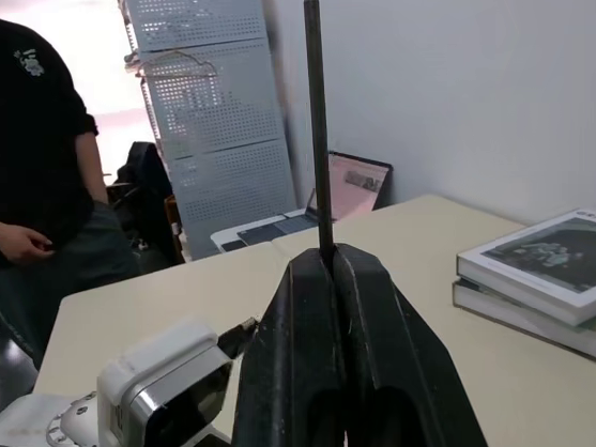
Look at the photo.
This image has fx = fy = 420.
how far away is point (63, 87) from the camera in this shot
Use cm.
I'd say 95.1 centimeters.

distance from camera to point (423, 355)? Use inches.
Looks like 2.6 inches.

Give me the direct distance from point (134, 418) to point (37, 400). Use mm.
roughly 127 millimeters

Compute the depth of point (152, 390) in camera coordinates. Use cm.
14.3 centimeters, roughly.

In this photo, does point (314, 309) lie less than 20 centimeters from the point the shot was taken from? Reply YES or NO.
YES

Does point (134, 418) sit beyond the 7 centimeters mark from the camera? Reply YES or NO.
YES

